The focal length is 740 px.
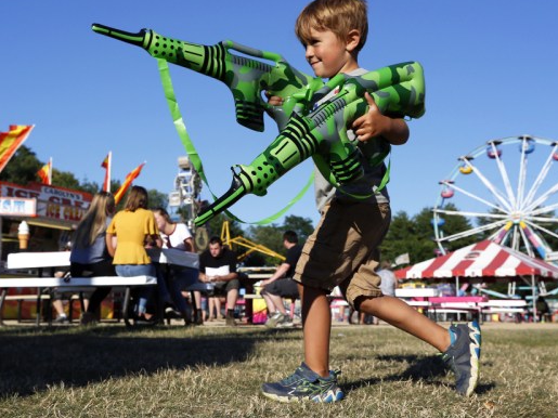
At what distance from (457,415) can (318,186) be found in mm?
1145

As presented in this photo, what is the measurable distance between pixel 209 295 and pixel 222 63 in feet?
40.8

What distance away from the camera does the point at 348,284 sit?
10.7ft

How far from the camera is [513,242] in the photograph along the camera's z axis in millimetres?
35693

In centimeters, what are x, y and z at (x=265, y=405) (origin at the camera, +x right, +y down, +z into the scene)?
(-5, 70, 264)

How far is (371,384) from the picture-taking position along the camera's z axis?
337 cm

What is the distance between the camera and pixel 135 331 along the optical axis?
792 cm

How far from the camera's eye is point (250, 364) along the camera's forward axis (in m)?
4.25

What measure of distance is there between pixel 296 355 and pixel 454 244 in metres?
50.3

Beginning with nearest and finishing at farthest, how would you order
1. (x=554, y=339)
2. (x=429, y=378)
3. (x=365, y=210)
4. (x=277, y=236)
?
(x=365, y=210)
(x=429, y=378)
(x=554, y=339)
(x=277, y=236)

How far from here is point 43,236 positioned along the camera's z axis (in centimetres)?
2193

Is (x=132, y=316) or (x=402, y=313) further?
(x=132, y=316)

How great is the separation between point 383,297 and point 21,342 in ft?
13.0

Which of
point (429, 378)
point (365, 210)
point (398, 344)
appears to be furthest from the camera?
point (398, 344)

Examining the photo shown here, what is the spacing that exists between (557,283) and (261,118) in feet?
156

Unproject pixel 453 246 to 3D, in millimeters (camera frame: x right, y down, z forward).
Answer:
(12371, 2657, 53627)

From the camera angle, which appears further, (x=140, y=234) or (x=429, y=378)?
(x=140, y=234)

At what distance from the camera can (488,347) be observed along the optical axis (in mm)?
6381

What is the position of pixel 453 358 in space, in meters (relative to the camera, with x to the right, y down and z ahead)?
(0.73, 0.63, 3.15)

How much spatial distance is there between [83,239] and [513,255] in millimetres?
17450

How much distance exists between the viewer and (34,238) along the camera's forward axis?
21.4m

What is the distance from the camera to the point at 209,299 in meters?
16.3

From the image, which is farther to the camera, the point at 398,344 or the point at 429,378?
the point at 398,344
